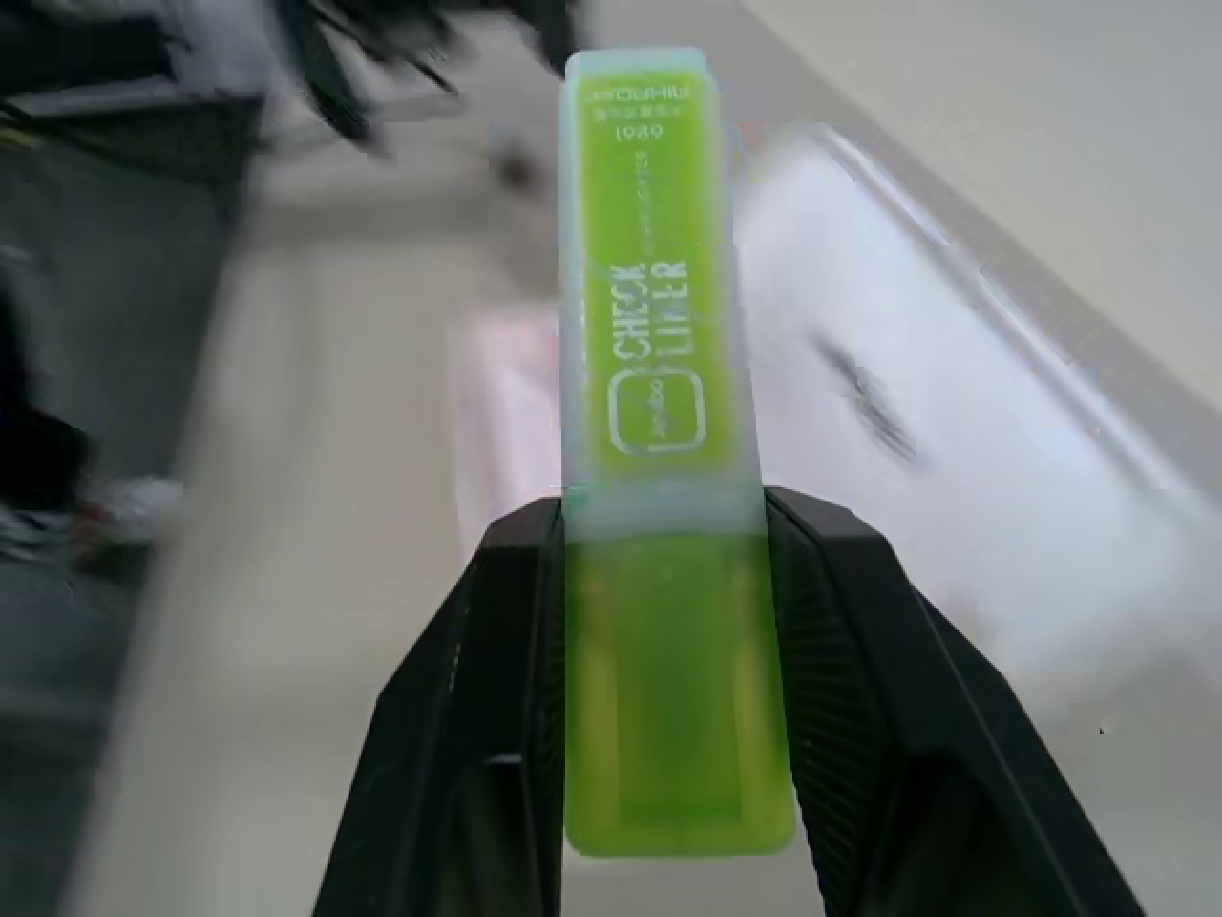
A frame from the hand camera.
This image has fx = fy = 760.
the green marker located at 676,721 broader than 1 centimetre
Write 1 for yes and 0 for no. 1
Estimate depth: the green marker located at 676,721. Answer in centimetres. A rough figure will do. 8 centimetres
